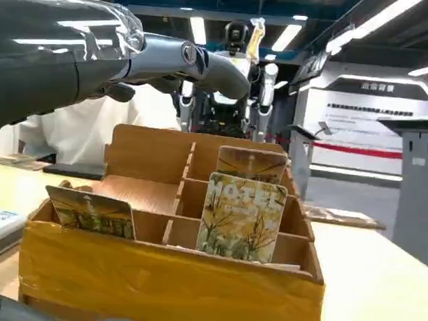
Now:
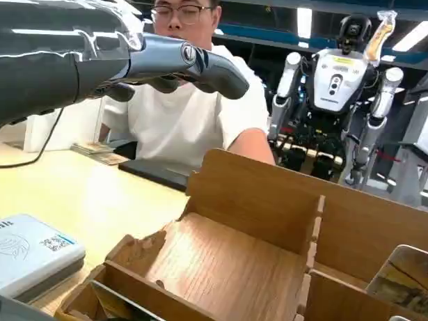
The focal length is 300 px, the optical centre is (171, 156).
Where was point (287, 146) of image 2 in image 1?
hidden
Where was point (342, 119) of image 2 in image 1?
[239, 111]
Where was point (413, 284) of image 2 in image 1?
[232, 169]
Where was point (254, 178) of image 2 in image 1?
[150, 140]
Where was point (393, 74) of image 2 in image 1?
[270, 68]
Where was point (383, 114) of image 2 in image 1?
[268, 102]
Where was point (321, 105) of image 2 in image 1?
[221, 101]
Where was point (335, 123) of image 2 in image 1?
[234, 115]
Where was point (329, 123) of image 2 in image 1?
[229, 115]
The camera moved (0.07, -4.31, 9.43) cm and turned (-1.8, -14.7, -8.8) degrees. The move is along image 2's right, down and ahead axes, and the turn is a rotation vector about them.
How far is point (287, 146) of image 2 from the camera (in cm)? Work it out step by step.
In image 1: hidden, so can't triangulate
Depth ≈ 200.4 cm
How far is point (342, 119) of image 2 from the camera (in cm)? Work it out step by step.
In image 1: (239, 111)
Lens distortion: small
Corrected for the turn = (239, 111) rotated by (1.8, 14.7, 8.8) degrees = (335, 115)
Disparity in x = 335 − 342 = -7 px, too small to triangulate
Depth ≈ 179.2 cm
